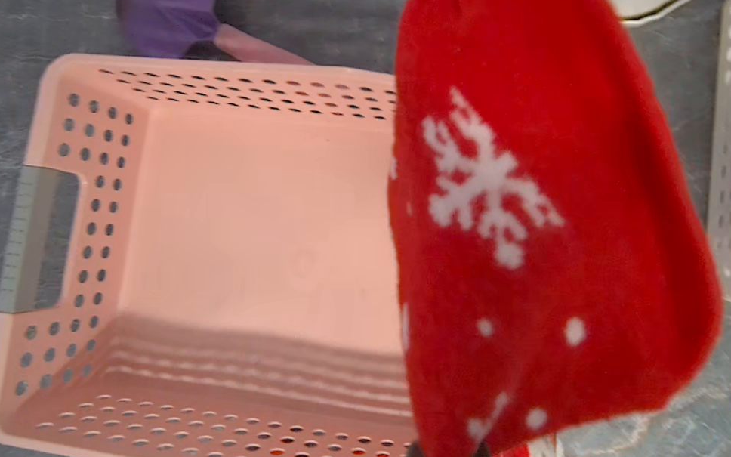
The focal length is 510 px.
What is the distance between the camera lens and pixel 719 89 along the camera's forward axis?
12.29 inches

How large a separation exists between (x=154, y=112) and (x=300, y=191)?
0.417 ft

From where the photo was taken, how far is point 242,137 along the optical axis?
0.387 meters

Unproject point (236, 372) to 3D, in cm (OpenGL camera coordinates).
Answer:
(-8.7, -9.3, -38.3)

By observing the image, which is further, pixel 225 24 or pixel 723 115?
pixel 225 24

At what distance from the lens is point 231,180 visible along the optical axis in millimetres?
388

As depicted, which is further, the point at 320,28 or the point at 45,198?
the point at 320,28

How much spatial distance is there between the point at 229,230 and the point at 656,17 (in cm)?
33.4

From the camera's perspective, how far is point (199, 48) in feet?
1.256

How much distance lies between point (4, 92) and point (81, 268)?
0.173 meters

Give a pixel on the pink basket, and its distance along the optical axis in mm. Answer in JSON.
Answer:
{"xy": [78, 284], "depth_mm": 364}

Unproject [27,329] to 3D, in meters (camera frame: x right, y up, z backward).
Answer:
(-0.199, -0.054, -0.342)

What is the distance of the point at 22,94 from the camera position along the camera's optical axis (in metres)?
0.432

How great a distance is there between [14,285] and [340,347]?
0.634 ft

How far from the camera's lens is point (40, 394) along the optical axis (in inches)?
13.78

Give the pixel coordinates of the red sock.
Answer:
(541, 205)

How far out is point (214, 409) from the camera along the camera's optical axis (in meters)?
0.370

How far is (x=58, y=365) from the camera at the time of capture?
36.0 cm

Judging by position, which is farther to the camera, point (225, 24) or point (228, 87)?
point (225, 24)
